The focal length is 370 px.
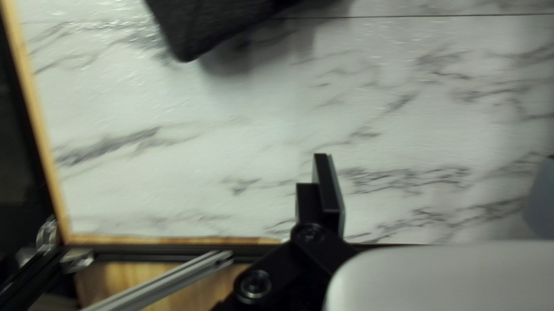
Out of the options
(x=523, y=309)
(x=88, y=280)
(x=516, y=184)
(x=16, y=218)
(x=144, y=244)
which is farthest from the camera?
(x=16, y=218)

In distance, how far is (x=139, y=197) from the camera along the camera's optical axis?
470 millimetres

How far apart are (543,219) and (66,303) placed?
57.6 centimetres

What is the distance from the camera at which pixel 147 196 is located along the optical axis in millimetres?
469

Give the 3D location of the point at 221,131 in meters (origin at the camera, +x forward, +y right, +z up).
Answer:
(0.438, -0.066, 0.029)

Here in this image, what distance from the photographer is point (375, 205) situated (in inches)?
18.12

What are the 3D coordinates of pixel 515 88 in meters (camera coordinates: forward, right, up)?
(0.411, 0.266, 0.075)

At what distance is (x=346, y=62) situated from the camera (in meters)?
0.409

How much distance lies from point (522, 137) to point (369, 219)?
200 mm

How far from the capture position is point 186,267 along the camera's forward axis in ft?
1.468

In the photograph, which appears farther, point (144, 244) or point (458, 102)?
point (144, 244)

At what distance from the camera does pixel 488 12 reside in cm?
38.9

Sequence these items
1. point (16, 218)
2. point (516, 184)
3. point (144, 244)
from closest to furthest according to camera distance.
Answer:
point (516, 184), point (144, 244), point (16, 218)

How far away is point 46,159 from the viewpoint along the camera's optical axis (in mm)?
459

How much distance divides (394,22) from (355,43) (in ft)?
0.149

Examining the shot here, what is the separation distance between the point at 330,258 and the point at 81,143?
43.7 cm

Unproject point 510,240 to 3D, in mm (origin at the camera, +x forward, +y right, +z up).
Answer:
(467, 299, -109)

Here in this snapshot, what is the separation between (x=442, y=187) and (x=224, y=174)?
0.881ft

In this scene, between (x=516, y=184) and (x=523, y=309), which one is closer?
(x=523, y=309)

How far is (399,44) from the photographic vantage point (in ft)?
1.317

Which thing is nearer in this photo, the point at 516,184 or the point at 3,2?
the point at 3,2

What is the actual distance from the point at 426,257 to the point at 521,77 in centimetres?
42.2

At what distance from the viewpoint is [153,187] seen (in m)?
0.465
